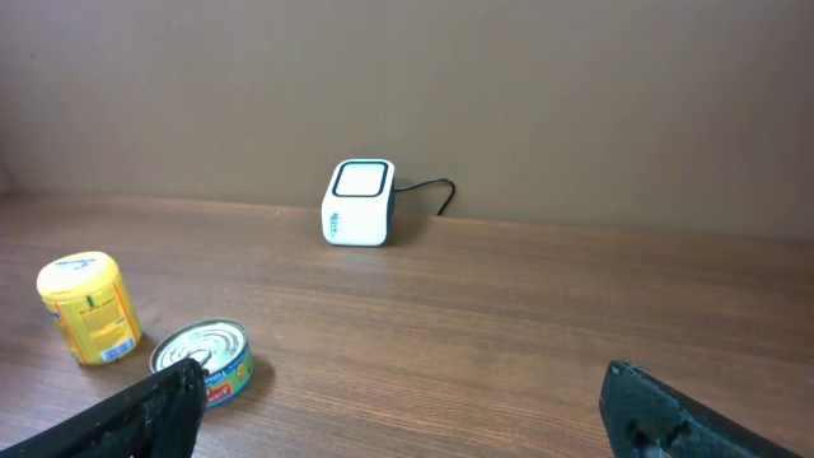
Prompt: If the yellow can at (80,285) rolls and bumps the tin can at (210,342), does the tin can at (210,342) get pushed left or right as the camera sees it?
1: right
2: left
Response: 1

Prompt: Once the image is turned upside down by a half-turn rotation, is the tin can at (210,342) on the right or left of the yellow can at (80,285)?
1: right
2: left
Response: 2

